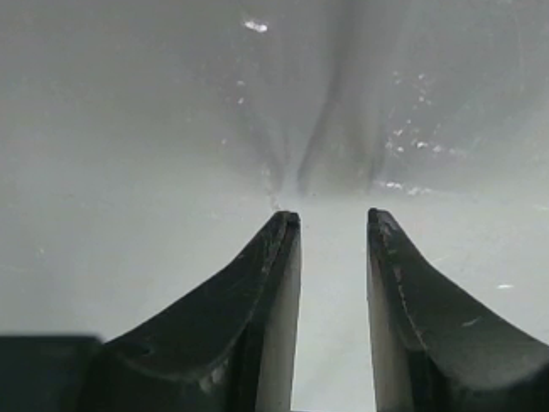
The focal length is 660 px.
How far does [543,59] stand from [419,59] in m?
0.022

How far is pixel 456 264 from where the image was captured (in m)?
0.184

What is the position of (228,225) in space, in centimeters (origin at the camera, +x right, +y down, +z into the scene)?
(-1.1, 0.5, 17.2)

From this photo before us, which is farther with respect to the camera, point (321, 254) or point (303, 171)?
point (321, 254)

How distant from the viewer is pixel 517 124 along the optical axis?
0.429 feet

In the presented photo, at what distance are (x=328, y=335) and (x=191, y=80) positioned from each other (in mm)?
130

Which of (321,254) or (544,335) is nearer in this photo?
(321,254)

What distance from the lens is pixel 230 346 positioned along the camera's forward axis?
76 mm

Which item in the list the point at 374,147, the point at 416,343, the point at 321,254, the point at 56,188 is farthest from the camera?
the point at 321,254

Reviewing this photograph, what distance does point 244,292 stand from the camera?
98 millimetres

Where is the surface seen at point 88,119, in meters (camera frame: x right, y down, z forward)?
(-0.038, -0.018, 0.138)

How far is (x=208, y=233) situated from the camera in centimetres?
17.7

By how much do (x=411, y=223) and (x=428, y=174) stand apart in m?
0.022

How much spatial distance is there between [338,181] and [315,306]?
7.1 cm

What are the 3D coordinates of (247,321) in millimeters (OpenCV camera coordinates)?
(-3, 15, 86)

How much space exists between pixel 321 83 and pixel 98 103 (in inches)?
1.79

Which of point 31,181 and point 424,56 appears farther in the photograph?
point 31,181

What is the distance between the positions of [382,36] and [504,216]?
0.229 feet

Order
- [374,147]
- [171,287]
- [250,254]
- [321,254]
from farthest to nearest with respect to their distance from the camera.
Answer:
[171,287], [321,254], [374,147], [250,254]

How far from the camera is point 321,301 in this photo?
209 millimetres

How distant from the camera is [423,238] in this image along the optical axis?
173mm

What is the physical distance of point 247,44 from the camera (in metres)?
0.117

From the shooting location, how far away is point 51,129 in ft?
0.466
